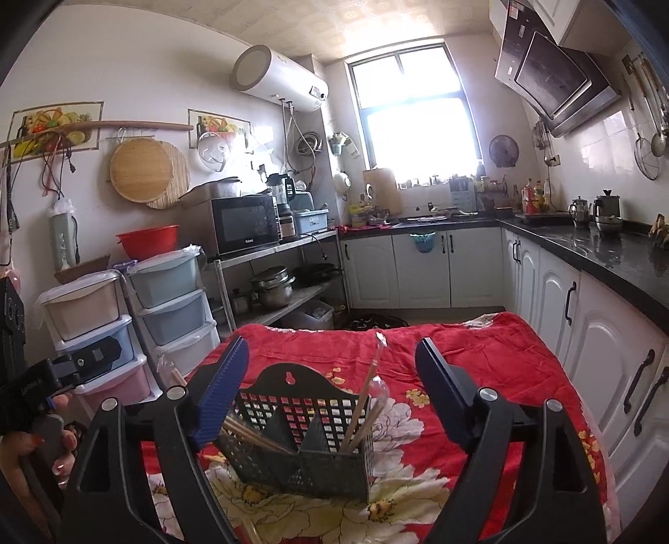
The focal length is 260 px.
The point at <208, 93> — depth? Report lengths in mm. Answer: Close to 1289 mm.
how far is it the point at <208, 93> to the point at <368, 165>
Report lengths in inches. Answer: roughly 65.0 in
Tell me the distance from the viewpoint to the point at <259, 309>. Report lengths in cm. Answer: Depth: 144.1 cm.
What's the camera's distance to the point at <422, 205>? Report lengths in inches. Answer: Around 87.1 in.
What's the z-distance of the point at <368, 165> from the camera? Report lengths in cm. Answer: About 238.5 cm from the camera.
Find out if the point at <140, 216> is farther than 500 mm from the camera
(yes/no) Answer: yes
